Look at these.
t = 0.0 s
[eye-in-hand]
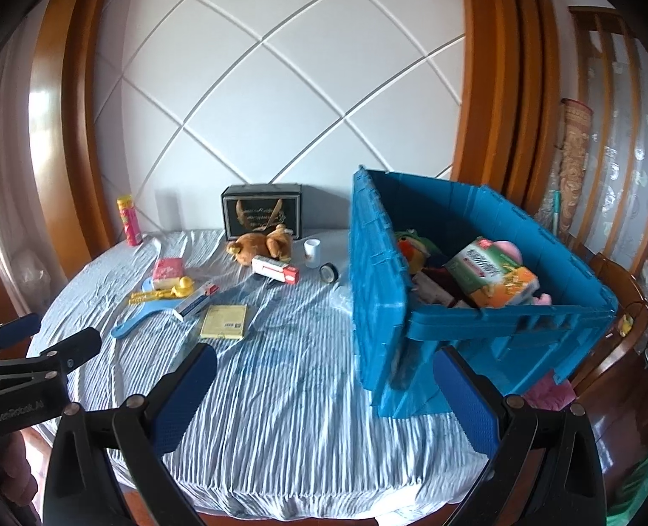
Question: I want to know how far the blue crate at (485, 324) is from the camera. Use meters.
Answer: 0.211 m

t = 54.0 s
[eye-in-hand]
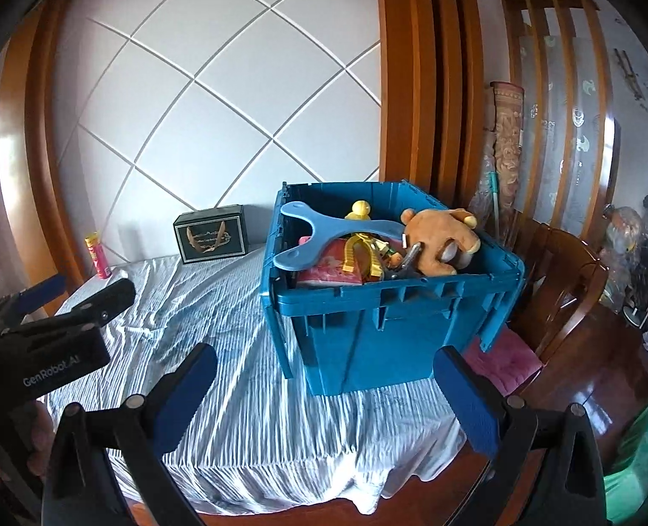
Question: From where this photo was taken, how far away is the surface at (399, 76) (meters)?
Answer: 0.785 m

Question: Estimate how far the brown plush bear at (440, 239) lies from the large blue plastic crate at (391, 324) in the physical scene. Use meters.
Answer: 0.140 m

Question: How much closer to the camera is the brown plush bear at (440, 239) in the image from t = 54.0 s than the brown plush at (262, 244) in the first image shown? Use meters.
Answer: 0.386 m

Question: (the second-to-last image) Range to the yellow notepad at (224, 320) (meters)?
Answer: 0.568 m

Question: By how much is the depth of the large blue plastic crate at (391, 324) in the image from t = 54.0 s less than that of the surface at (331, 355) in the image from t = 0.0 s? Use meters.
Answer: 0.149 m

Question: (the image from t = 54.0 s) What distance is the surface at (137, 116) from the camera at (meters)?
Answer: 0.718 m

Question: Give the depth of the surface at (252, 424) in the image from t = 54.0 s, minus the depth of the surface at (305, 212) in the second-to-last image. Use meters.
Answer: -0.581 m

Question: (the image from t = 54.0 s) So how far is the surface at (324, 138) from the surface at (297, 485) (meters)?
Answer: 1.120 m

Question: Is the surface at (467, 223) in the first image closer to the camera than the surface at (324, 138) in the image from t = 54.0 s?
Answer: yes

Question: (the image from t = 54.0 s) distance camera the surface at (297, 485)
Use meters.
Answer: 0.392 m

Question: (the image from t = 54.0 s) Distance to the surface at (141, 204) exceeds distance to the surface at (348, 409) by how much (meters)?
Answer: 0.444 m

